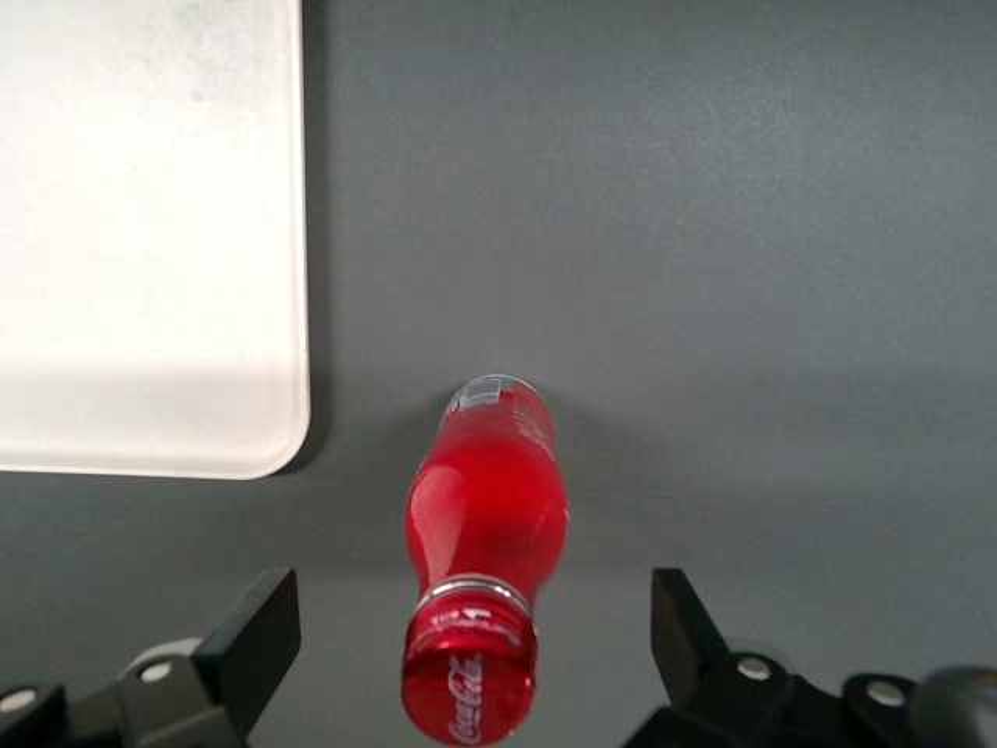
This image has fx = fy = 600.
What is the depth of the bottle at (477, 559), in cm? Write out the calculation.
Real span ≈ 3.9 cm
Opposite edges: (412, 558), (557, 561)
Apparent span = √((557 - 412)² + (561 - 558)²) = 145 px
Distance from the camera = focal length × real span / apparent span = 600 × 3.9 / 145 = 16.1 cm
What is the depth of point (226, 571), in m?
0.309
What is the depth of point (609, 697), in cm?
32.5
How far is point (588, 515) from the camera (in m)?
0.305
